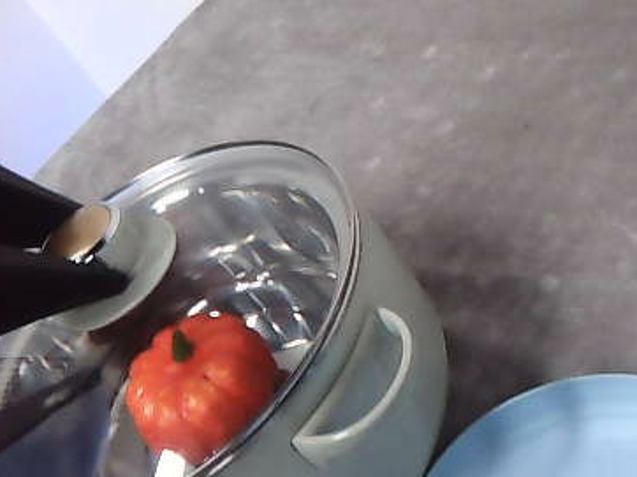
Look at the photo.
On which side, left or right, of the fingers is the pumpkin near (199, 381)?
The side of the gripper that the pumpkin near (199, 381) is on is the left.
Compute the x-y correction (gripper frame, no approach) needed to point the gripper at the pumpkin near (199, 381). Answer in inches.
The alignment correction needed for the pumpkin near (199, 381) in the tool frame is 3.8 in to the left and 5.7 in down.
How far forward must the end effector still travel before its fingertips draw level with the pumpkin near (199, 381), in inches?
Along the gripper's pointing direction, the pumpkin near (199, 381) lies ahead of the fingertips by 9.4 in.
